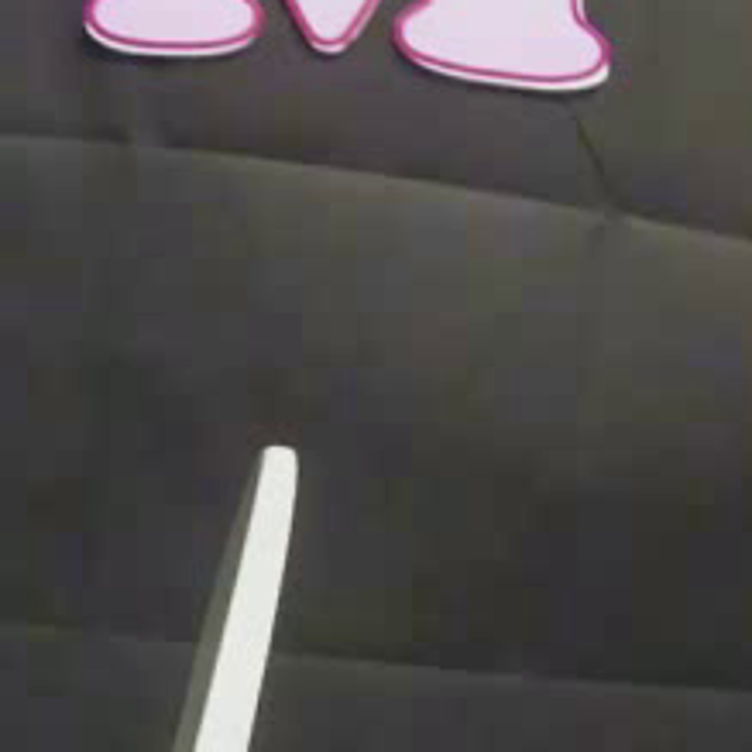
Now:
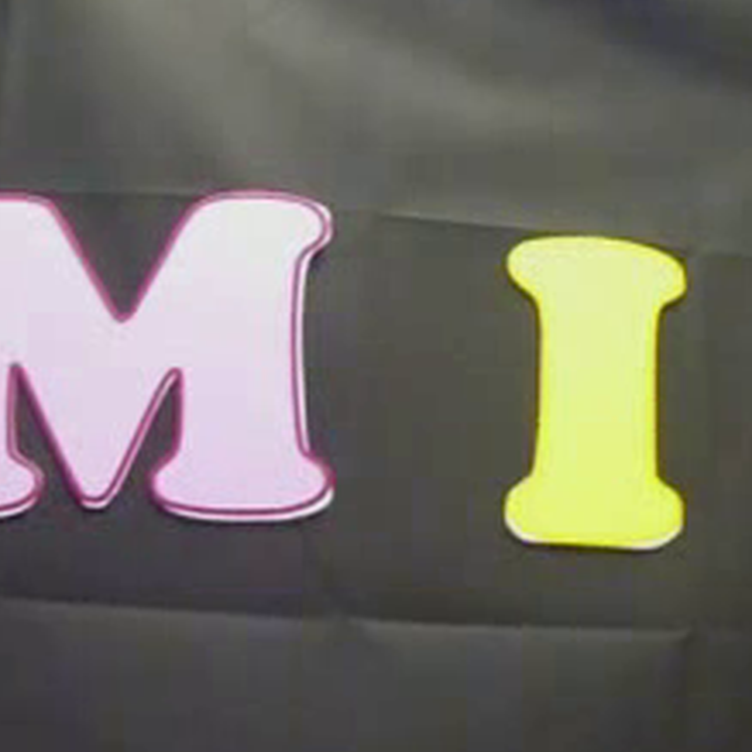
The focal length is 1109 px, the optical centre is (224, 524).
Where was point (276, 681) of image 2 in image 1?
[519, 286]
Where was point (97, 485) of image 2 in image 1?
[331, 27]
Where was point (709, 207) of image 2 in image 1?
out of view
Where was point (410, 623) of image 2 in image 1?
[681, 227]
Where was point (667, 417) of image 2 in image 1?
out of view
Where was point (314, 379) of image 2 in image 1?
out of view
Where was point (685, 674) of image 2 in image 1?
out of view
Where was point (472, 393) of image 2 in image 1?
out of view
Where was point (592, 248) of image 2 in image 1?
out of view
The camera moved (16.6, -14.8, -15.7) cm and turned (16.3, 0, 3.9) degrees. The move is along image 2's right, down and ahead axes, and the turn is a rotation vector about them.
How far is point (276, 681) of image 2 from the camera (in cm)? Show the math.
Same point in image 1: (519, 286)
Lens distortion: too large to triangulate
Depth by eye ≈ 96.9 cm
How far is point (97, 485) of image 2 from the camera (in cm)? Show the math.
Same point in image 1: (331, 27)
Lens distortion: too large to triangulate
Depth by eye ≈ 97.2 cm
